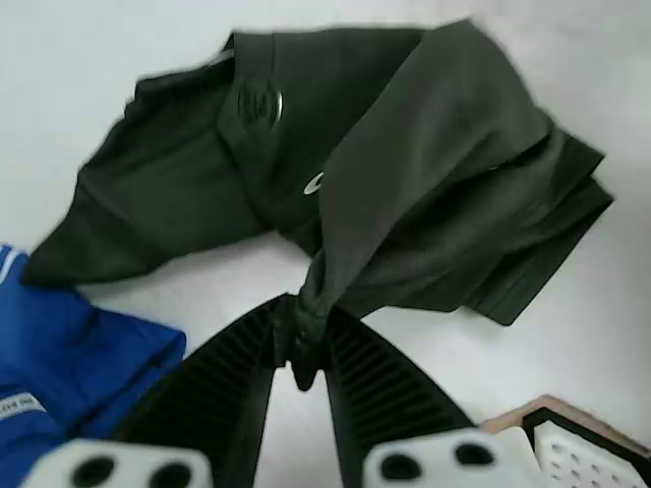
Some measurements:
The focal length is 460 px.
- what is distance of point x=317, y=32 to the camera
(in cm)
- 24.8 centimetres.
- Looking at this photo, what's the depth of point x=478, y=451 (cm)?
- 7.5 centimetres.
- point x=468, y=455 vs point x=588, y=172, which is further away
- Point x=588, y=172.
